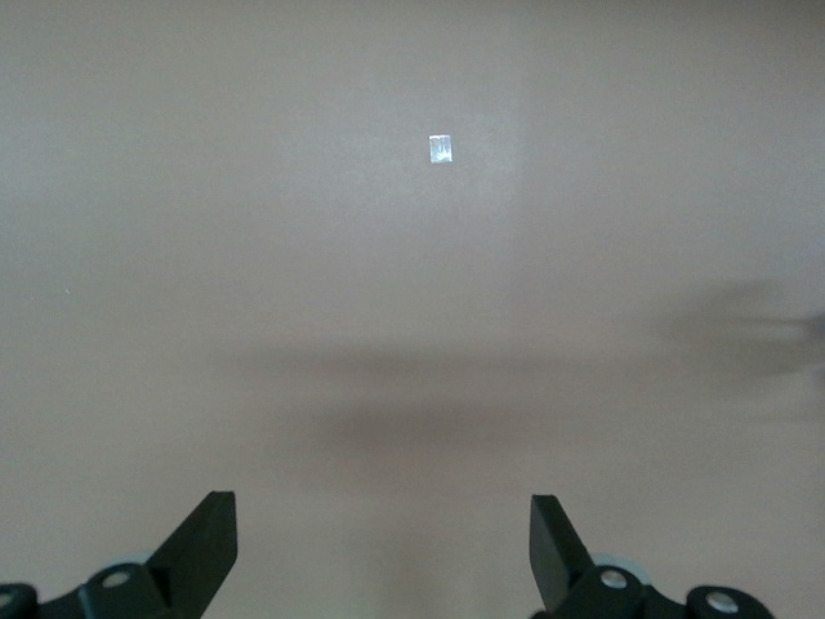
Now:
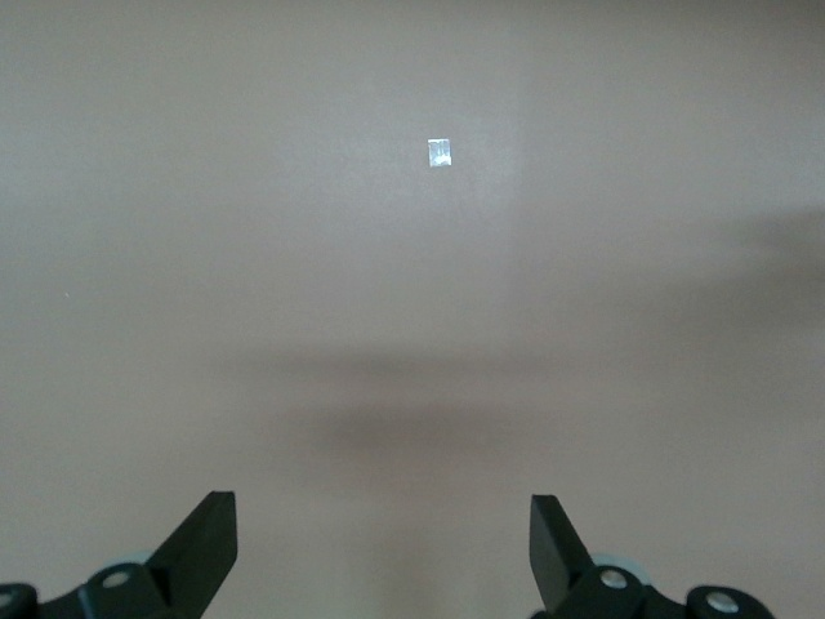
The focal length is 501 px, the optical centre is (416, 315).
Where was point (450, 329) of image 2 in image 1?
[451, 327]
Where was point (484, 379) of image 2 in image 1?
[484, 377]
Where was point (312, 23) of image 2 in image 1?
[312, 19]
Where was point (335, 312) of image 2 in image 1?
[335, 310]
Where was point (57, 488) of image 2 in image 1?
[54, 487]
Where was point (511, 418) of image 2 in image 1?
[511, 416]
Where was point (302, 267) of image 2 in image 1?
[302, 264]
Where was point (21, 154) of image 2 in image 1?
[17, 150]
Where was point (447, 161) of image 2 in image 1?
[448, 158]
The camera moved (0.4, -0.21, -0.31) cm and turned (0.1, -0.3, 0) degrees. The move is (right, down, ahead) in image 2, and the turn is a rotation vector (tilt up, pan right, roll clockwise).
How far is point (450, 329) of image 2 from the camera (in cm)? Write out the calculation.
Same point in image 1: (451, 327)
Lens distortion: small
Without the rotation = (451, 327) rotated by (-0.1, 0.3, 0) degrees = (454, 328)
Disparity in x = 454 - 450 = 4 px, too small to triangulate
Estimated depth ~ 60.9 cm
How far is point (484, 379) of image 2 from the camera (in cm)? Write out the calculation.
Same point in image 1: (484, 377)
Lens distortion: small
Without the rotation = (484, 377) rotated by (-0.1, 0.3, 0) degrees = (487, 378)
Disparity in x = 487 - 484 = 3 px, too small to triangulate
Estimated depth ~ 61.9 cm
